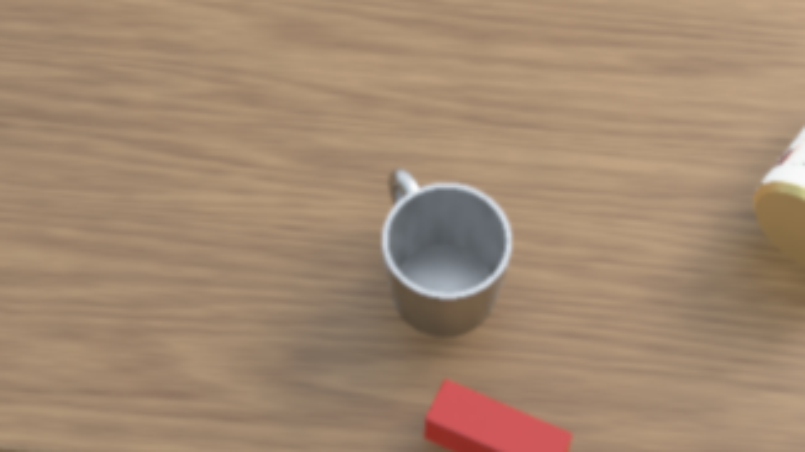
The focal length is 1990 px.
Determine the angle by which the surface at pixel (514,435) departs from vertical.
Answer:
90°.
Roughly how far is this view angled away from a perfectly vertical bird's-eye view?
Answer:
28°.
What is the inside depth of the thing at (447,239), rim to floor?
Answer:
5.9 centimeters.
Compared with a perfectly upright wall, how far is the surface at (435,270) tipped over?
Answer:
90°.
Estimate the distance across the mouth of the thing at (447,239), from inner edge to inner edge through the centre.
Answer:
6.6 centimeters.
